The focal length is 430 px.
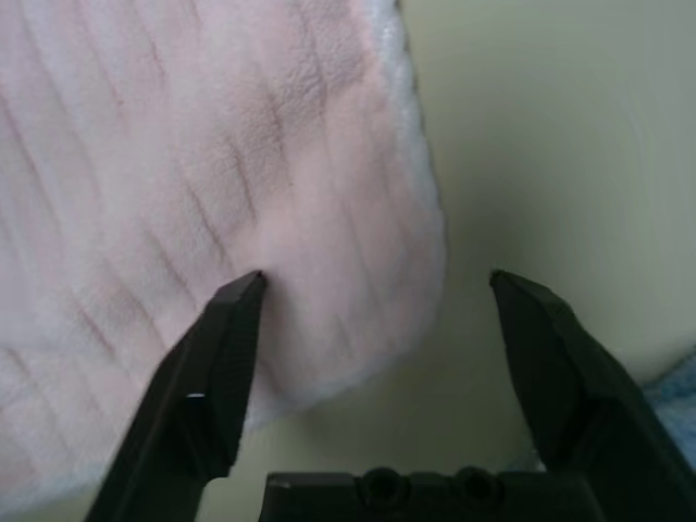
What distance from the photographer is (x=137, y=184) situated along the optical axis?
0.109m

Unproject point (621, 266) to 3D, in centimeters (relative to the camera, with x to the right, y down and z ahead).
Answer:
(8.3, 0.2, 12.7)

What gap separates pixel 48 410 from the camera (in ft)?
0.409

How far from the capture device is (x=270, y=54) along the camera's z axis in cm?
10.5

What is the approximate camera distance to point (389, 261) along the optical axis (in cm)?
12.2

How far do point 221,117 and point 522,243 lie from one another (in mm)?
90

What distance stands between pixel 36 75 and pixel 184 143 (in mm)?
38

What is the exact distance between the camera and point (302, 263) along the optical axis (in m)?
0.121

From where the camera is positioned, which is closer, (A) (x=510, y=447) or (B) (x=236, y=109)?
(B) (x=236, y=109)

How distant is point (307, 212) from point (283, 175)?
12 millimetres

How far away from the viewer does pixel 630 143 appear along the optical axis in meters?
0.117

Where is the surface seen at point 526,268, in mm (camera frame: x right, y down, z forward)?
(55, 2, 127)

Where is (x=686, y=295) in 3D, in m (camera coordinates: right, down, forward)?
(0.105, 0.011, 0.129)

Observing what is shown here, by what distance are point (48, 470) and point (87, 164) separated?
3.70 inches

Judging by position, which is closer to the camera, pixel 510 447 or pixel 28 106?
pixel 28 106

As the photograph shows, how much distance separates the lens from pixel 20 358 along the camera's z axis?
0.382 ft

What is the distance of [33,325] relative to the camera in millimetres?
115

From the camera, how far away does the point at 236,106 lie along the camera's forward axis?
10.7cm

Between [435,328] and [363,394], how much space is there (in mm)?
31

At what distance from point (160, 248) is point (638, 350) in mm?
147

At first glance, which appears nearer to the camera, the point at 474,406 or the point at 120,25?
the point at 120,25
